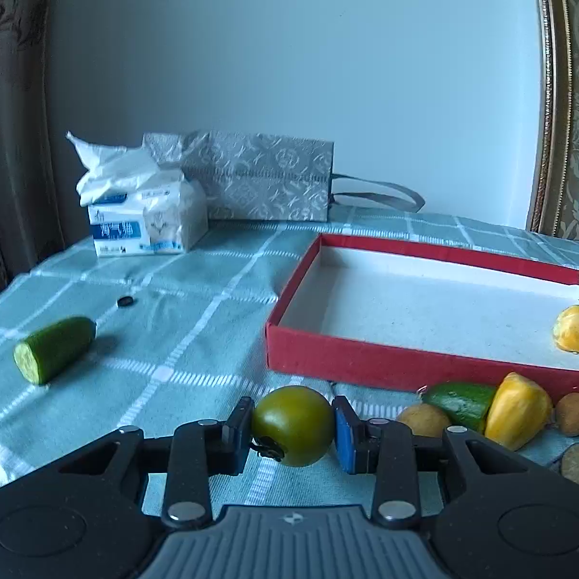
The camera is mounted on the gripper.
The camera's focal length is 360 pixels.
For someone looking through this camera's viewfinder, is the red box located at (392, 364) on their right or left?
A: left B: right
B
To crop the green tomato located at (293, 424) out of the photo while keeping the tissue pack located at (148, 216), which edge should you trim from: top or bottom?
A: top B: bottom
B
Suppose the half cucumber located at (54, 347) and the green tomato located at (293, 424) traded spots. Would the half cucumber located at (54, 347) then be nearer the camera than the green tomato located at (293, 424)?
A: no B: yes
B
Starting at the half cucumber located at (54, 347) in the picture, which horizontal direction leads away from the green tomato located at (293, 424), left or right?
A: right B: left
B
